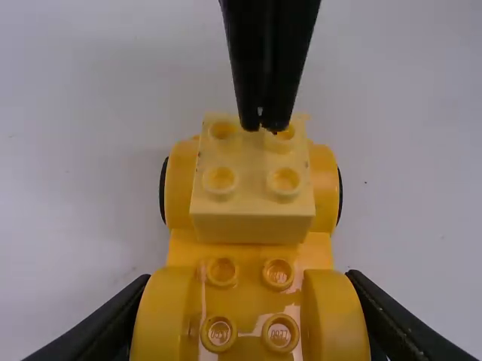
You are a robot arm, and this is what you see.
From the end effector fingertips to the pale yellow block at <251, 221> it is 2.7 centimetres.
